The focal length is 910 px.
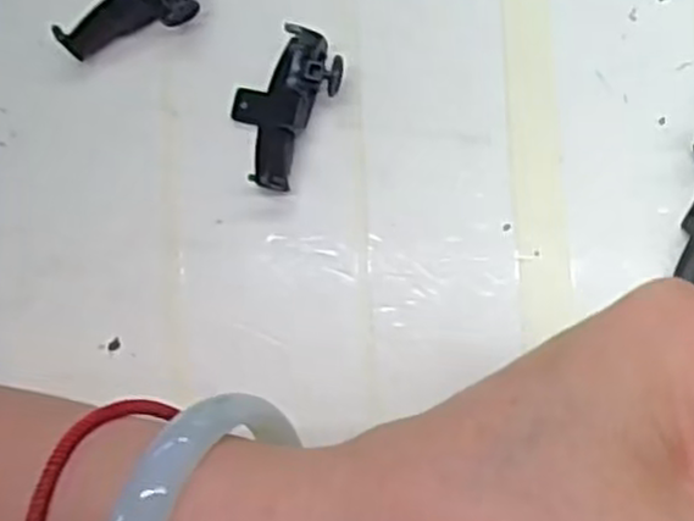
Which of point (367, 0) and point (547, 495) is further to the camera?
point (367, 0)

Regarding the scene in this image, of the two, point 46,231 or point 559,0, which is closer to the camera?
point 559,0

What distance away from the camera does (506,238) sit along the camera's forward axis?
0.23m

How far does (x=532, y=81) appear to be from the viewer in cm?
23.0

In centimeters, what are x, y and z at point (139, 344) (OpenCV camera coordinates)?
(-5.4, 2.2, 25.2)

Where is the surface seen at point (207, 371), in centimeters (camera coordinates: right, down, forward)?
(-3.5, 2.9, 24.4)

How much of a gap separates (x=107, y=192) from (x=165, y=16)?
49 mm

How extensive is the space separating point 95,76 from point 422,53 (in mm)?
91

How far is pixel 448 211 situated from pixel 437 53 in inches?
1.67

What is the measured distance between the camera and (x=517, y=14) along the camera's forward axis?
23.3 centimetres

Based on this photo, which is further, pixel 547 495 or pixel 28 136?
pixel 28 136

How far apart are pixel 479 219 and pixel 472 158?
0.053ft

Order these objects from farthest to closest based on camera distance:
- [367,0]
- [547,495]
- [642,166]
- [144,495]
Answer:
1. [367,0]
2. [642,166]
3. [144,495]
4. [547,495]

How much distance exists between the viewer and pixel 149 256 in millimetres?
254

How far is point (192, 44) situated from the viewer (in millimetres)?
258

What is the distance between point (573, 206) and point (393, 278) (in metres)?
0.05

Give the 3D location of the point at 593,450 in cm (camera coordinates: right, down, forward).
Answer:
(3.8, 3.0, 13.6)

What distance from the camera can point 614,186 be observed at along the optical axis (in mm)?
221

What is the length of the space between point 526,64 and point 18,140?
0.469 ft

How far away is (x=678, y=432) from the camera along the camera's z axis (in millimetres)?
139

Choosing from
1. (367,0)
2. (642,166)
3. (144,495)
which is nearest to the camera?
(144,495)

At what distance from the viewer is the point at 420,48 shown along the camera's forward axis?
9.43 inches

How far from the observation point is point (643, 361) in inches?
5.62
